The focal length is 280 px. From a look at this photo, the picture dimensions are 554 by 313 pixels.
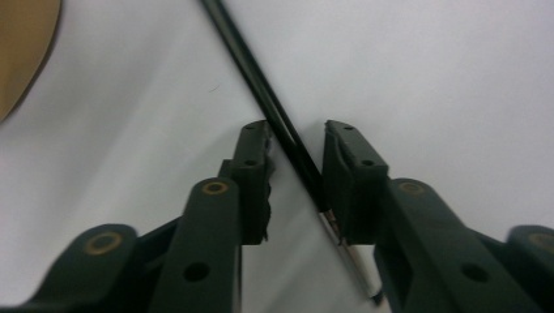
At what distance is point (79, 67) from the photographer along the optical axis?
10.2 cm

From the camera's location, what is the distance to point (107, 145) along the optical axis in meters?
0.11

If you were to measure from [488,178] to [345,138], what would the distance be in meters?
0.07

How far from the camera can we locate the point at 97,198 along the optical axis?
110 millimetres

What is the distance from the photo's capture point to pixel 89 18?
0.10 metres

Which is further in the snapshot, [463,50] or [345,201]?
[463,50]

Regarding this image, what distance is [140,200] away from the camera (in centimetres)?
11.0

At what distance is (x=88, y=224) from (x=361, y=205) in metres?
0.10

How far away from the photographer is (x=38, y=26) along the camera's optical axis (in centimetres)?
8.6

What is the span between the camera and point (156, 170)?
4.26 inches

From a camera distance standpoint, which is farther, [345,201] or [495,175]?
[495,175]

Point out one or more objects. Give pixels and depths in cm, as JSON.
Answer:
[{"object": "thin black pen", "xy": [261, 98], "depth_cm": 10.3}, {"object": "white counter", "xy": [423, 78], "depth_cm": 10.3}]

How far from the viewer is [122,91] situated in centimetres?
10.3

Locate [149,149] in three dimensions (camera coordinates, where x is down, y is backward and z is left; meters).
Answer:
(-0.002, -0.107, 0.048)

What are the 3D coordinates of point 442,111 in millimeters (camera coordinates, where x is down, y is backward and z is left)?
(-17, -105, -62)

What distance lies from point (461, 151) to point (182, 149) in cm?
10.6

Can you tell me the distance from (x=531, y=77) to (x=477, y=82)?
19mm
